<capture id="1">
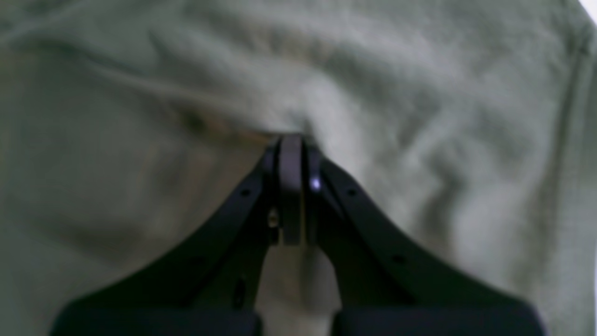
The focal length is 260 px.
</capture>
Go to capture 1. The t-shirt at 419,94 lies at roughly 11.3 centimeters from the camera.
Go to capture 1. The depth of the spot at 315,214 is 9.3 centimeters.
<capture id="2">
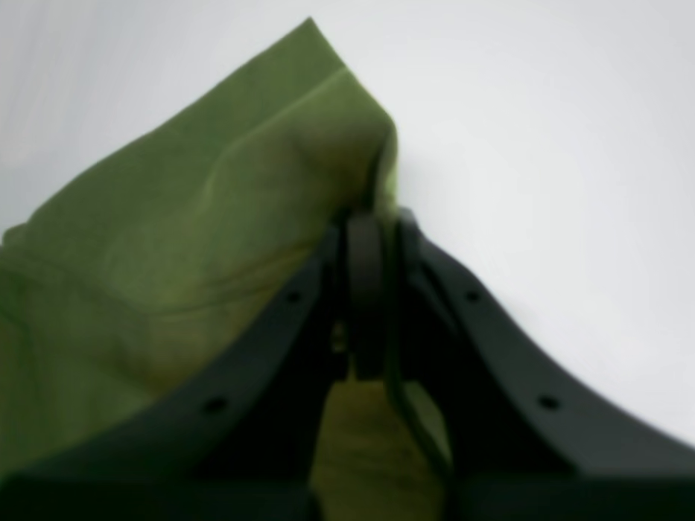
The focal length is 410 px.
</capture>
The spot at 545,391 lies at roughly 5.7 centimeters from the camera.
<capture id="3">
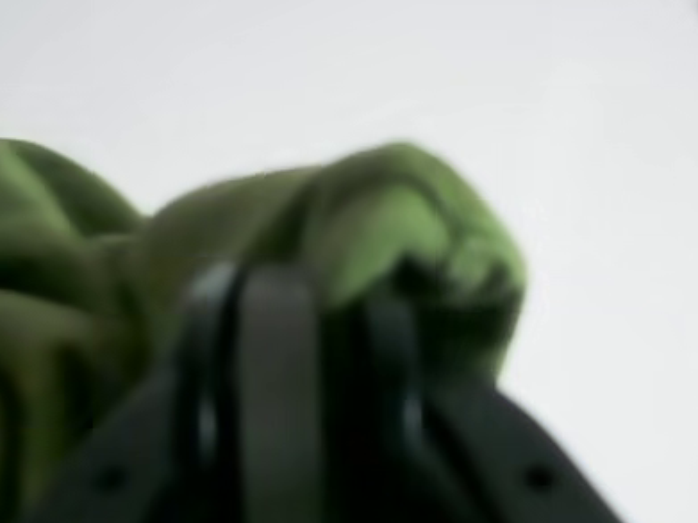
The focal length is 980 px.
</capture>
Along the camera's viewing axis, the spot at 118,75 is 42.1 centimeters out.
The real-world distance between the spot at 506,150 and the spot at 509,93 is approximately 3.5 centimeters.
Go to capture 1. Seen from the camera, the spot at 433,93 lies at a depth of 11.2 centimeters.
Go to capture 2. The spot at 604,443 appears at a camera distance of 4.8 centimeters.
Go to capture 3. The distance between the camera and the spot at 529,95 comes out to 46.0 centimeters.
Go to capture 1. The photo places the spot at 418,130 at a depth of 11.2 centimeters.
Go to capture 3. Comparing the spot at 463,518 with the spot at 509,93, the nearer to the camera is the spot at 463,518.
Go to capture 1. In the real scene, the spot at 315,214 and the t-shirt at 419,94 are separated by 7.1 centimeters, point to point.
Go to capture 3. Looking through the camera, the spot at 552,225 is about 42.0 centimeters away.
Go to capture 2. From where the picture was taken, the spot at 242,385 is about 6.4 centimeters away.
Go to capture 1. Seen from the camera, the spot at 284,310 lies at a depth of 11.5 centimeters.
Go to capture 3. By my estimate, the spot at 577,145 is 44.8 centimeters from the camera.
